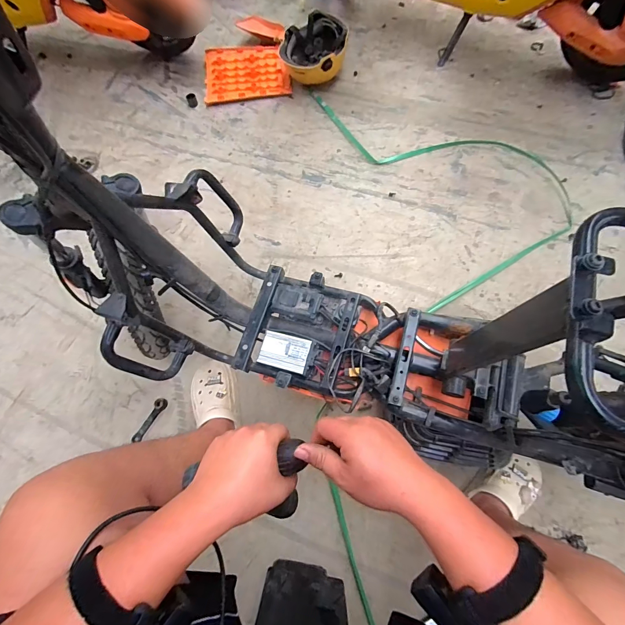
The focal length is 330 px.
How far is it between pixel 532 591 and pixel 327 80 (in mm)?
1388

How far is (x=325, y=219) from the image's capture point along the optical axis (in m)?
1.057

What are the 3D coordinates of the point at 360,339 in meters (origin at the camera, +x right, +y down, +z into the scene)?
(0.095, 0.053, 0.646)

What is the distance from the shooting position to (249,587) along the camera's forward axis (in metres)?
0.716

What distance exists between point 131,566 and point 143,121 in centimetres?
140.4

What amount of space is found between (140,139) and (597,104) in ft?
5.373

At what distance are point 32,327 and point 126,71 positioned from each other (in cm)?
104.5

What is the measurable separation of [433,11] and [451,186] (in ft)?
2.952

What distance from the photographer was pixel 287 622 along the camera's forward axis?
1.830ft

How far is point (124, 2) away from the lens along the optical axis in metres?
1.109

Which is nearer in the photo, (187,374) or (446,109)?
(187,374)

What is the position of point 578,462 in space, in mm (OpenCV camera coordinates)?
(336, 190, 412)

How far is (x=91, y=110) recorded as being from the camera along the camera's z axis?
4.028 ft

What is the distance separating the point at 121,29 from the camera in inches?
44.98

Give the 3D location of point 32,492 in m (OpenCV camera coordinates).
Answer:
(-0.289, 0.186, 0.336)

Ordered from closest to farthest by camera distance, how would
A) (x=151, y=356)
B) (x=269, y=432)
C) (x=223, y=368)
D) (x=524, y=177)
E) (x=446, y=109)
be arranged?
(x=269, y=432)
(x=151, y=356)
(x=223, y=368)
(x=524, y=177)
(x=446, y=109)

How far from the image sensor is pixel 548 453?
44.6 cm

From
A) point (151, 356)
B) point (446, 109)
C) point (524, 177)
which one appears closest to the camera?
point (151, 356)

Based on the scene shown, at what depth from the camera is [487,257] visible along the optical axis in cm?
100.1

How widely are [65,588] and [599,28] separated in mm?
1733

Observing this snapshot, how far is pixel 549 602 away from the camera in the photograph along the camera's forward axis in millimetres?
254

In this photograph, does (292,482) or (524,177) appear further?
(524,177)

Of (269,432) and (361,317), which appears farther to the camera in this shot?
(361,317)
